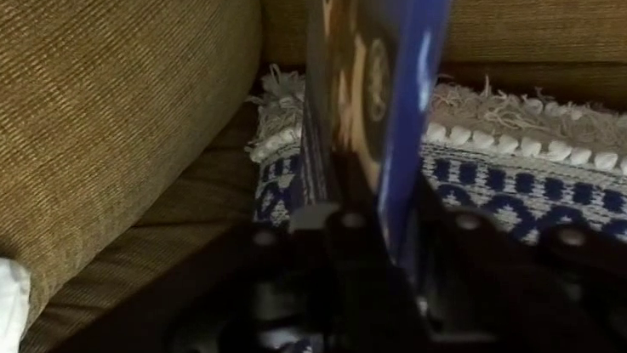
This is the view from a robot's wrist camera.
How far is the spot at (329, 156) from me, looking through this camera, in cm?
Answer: 18.2
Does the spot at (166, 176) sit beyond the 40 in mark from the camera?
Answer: no
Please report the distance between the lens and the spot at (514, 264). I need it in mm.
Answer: 111
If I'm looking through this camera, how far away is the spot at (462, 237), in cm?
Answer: 12.6
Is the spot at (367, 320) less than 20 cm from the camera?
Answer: yes
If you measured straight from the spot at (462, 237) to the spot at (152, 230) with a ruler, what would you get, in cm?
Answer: 44.7
